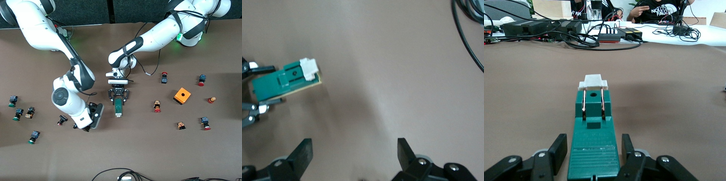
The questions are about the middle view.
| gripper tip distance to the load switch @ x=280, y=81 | 197 millimetres |
